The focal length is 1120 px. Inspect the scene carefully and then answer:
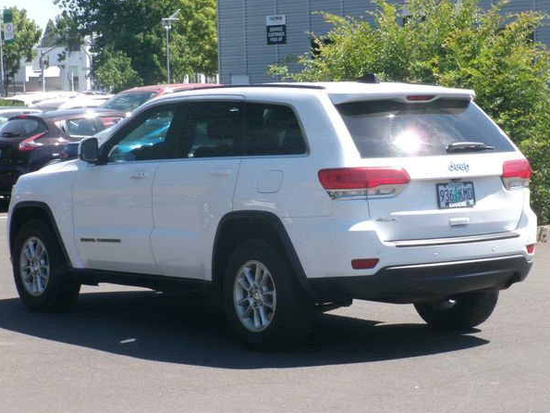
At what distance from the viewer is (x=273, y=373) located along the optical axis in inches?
276

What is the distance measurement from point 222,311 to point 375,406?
3445 mm

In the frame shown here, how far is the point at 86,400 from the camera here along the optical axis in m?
6.39

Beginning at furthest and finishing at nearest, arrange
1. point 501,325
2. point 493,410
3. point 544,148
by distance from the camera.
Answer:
point 544,148 > point 501,325 > point 493,410

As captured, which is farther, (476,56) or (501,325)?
(476,56)

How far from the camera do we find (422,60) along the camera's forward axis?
1563cm

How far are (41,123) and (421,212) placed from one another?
13.5m

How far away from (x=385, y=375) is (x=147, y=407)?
5.17ft

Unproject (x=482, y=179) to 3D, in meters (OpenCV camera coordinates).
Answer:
(1.39, -0.18, 7.55)

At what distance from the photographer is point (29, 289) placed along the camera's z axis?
9499 millimetres

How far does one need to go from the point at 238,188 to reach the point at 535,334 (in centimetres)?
248

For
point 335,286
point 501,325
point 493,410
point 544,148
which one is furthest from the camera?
point 544,148

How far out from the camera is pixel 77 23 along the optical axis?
7467cm

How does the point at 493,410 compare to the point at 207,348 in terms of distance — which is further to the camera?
the point at 207,348

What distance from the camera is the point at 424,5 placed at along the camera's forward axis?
1612cm

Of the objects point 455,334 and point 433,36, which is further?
point 433,36

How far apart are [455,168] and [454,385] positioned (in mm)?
1510

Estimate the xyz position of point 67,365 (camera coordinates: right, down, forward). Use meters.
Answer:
(-1.36, 1.04, 7.34)

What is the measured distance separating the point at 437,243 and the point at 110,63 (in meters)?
62.1

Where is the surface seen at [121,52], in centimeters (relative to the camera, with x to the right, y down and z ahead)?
(-966, -969, 7067)

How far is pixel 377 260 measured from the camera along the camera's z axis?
23.1 feet

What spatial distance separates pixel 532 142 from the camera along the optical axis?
46.9 feet

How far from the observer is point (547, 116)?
14636mm
